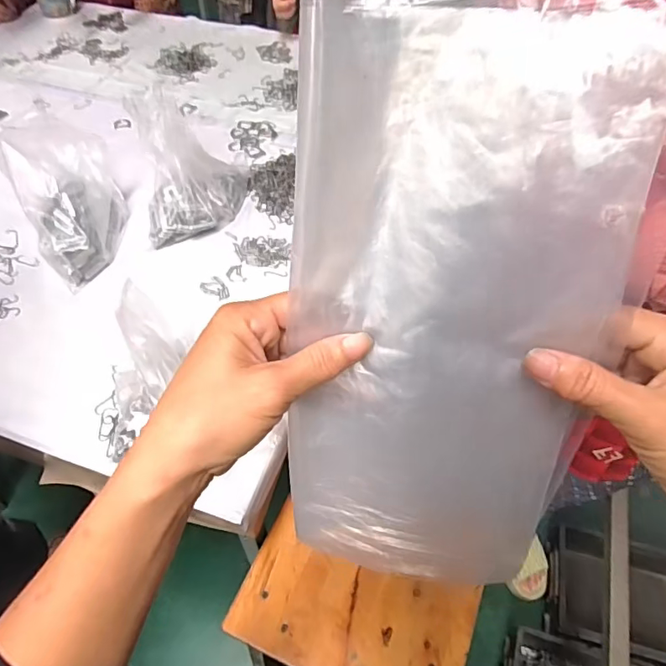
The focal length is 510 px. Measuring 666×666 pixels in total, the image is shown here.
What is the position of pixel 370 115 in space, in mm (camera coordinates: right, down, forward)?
(15, -88, 218)

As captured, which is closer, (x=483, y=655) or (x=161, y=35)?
(x=483, y=655)

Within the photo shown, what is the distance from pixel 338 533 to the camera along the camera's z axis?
311 mm

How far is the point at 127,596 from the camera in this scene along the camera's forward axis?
23.4 centimetres

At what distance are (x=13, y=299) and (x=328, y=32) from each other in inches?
29.74

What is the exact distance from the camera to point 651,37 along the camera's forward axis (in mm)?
183

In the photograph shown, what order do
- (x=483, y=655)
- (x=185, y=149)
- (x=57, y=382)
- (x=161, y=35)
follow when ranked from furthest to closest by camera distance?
(x=161, y=35)
(x=483, y=655)
(x=185, y=149)
(x=57, y=382)

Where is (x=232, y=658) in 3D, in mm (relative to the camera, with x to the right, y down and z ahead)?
(-235, 764, 1145)

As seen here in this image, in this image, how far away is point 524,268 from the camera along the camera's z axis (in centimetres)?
22.7

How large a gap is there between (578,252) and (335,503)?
187mm

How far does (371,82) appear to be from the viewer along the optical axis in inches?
8.35

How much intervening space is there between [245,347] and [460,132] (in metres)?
0.13

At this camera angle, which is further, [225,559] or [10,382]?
[225,559]

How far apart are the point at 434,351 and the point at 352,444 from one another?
0.239ft

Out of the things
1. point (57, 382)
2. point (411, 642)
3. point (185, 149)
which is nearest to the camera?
point (411, 642)

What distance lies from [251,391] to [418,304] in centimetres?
8.8

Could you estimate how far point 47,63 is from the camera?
4.090ft

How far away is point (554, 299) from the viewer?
0.753 ft

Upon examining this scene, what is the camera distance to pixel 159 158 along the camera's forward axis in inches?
33.19

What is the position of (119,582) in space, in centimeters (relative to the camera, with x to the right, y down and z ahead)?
(-9.9, 11.6, 22.6)

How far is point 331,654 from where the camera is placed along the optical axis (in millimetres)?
619

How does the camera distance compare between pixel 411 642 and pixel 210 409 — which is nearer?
pixel 210 409

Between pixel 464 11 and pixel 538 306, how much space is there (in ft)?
0.39
